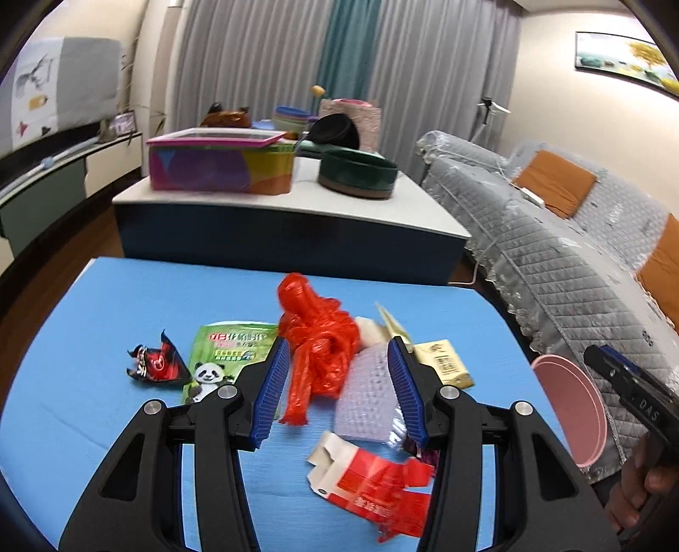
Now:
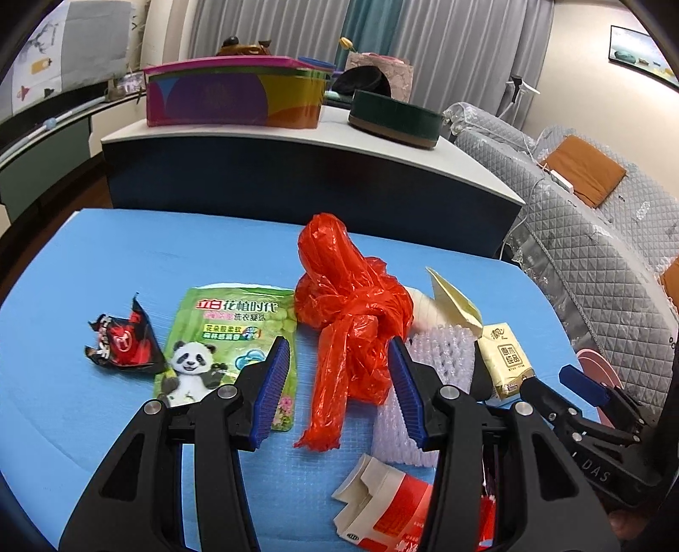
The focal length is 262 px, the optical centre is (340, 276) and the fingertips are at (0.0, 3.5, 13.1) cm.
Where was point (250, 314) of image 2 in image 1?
[247, 342]
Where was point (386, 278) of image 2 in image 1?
[339, 313]
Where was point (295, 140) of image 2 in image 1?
[271, 208]
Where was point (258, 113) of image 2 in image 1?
[243, 183]
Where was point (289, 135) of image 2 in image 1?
[267, 203]
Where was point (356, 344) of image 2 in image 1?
[315, 357]
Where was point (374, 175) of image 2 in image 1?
[336, 229]
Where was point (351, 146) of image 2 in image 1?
[315, 209]
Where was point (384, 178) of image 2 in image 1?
[345, 231]
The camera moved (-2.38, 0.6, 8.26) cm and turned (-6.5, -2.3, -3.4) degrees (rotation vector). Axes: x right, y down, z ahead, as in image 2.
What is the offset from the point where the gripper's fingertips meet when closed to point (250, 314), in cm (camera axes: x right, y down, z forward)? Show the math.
In image 1: (247, 342)
Lens distortion: small
Corrected for the turn = (247, 342) rotated by (6.5, 2.3, 3.4) degrees = (258, 305)
Shift in y = 305 - 314 = -9 px, too small to triangulate
Depth ~ 18.8 cm
Right of the camera ~ -6.7 cm
Down from the camera ~ 2.9 cm
Offset = (right, down, depth) - fingertips = (-6.7, 2.9, 18.8) - (0.0, 3.5, 13.1) = (-6.7, -0.6, 5.7) cm
Between the fingers? no
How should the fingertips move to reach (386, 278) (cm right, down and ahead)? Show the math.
In image 1: (339, 313)
Lens distortion: small
Corrected for the turn = (339, 313) rotated by (6.5, 2.3, 3.4) degrees = (348, 283)
Shift in x = 348 - 386 = -38 px
Pixels from centre = 348 - 340 = 8 px
Depth = (focal length * move right - pixels from centre * move ahead) / shift = (262 * (-2.38) - 8 * 8.26) / (-38) = (-623.56 - 66.08) / (-38) = -689.64 / (-38) = 18.1 cm
Right of the camera = (x - centre x) * depth / focal length = (386 - 340) * 18.1 / 262 = 3.2 cm
Down from the camera = (y - centre y) * depth / focal length = (278 - 276) * 18.1 / 262 = 0.1 cm
Offset = (right, down, depth) - fingertips = (3.2, 0.1, 18.1) - (0.0, 3.5, 13.1) = (3.2, -3.4, 5.0) cm
Between the fingers? no
